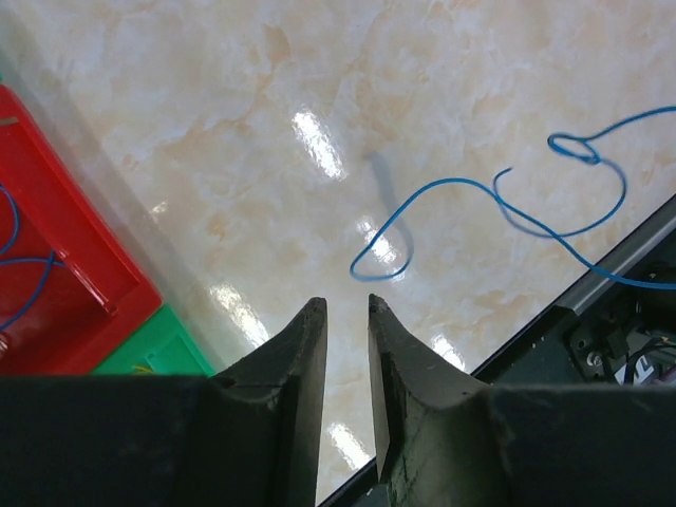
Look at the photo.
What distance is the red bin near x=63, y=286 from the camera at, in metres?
0.220 metres
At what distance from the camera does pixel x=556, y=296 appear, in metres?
0.351 metres
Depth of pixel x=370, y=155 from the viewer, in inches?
10.7 inches
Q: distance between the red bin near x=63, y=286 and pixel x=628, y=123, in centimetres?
43.3 centimetres
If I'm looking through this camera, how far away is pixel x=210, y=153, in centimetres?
23.8 centimetres
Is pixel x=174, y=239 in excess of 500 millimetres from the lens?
no
